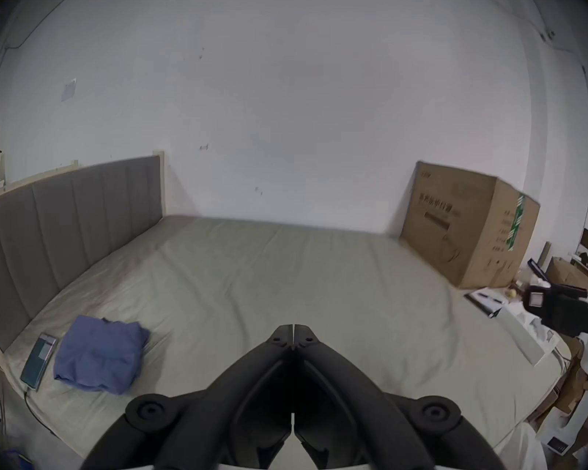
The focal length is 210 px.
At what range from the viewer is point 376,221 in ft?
3.924

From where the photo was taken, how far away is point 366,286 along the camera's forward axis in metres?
0.667

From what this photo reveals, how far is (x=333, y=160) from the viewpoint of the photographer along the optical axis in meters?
1.064

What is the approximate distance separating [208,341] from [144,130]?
125.3 cm

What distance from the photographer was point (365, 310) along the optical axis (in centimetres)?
54.8

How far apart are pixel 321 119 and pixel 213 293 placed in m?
0.960

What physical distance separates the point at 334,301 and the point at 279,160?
782mm

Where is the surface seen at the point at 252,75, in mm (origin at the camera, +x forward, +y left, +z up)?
(878, 221, 842)

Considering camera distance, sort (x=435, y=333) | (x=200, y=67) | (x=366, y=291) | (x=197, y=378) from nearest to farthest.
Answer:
(x=197, y=378)
(x=435, y=333)
(x=366, y=291)
(x=200, y=67)

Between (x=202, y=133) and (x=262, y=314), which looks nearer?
(x=262, y=314)

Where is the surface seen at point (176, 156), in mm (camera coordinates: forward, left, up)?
(1020, 677, 456)

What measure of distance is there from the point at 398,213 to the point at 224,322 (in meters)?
1.142

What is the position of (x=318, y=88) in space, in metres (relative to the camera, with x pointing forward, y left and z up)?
(0.915, -0.126, 0.773)

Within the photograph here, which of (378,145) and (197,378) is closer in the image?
(197,378)

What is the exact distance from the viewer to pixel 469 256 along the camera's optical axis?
2.180 ft

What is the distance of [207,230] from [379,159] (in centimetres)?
98.8

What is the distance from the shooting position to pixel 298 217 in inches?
46.32

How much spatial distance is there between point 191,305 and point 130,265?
331mm

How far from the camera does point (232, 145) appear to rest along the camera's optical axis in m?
1.019

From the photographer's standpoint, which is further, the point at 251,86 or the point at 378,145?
the point at 378,145

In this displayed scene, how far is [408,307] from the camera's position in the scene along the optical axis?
569mm

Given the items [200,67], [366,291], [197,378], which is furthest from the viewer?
[200,67]

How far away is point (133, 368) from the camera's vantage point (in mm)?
267
